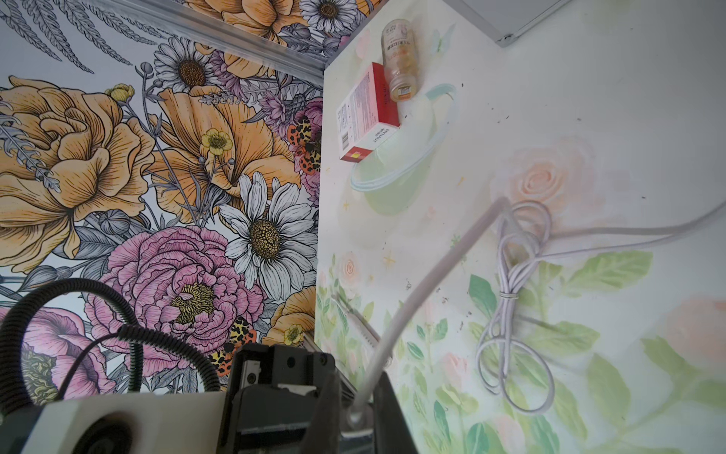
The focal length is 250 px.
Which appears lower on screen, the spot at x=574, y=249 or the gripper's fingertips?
the gripper's fingertips
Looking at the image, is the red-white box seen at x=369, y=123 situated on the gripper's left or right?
right
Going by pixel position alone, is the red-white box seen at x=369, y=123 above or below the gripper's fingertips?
above
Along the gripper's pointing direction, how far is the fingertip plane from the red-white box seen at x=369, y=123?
about 15.6 in
